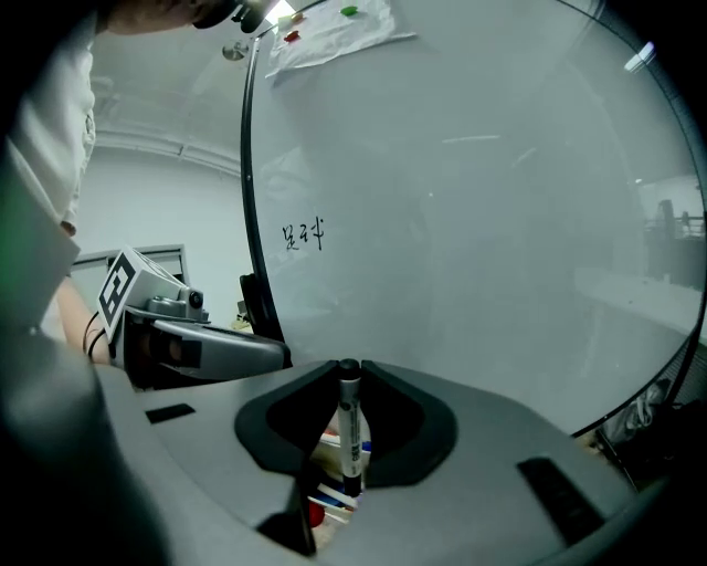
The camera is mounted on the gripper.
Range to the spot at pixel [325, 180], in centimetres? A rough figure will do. Around 14 cm.
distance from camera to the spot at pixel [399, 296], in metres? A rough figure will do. Around 0.13 m.
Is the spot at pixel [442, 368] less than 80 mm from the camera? No.
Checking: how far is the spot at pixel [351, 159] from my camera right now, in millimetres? Around 125 mm.
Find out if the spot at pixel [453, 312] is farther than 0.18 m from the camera No.
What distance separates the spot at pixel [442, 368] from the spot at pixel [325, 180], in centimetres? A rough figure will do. Around 20 cm.
